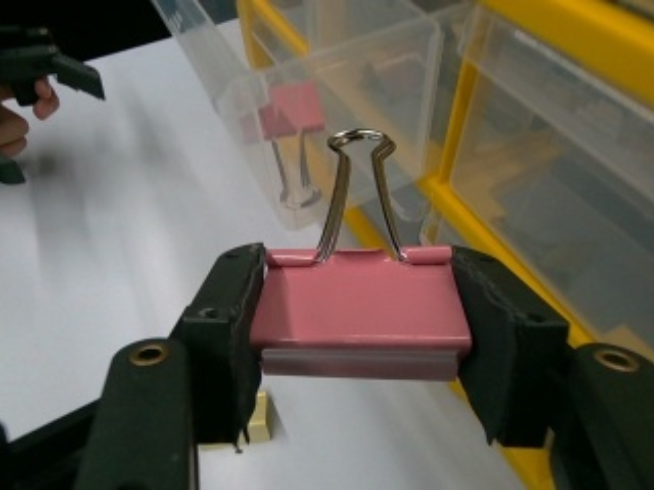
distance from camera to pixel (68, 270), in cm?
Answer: 34.0 cm
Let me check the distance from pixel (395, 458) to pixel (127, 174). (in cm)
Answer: 32.9 cm
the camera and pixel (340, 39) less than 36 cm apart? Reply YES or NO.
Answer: YES
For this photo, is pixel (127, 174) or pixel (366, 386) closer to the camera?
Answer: pixel (366, 386)
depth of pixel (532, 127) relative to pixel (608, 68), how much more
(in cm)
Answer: 3.7 cm
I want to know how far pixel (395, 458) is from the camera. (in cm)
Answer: 24.8 cm
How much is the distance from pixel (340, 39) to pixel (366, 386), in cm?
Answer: 20.1 cm
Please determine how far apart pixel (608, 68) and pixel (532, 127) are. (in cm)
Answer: 3.7 cm
